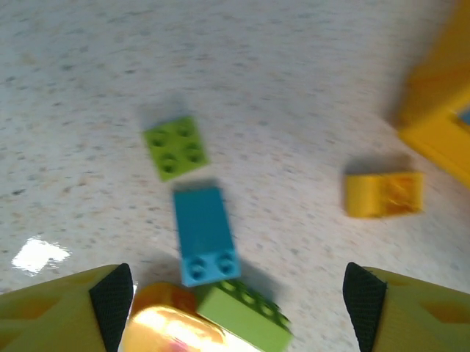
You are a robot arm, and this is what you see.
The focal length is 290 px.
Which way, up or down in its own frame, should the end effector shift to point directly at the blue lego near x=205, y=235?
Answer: Down.
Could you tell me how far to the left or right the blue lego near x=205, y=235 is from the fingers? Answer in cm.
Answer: Left 1.9 cm.
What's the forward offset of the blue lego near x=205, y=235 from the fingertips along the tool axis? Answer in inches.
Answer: 2.5 in.
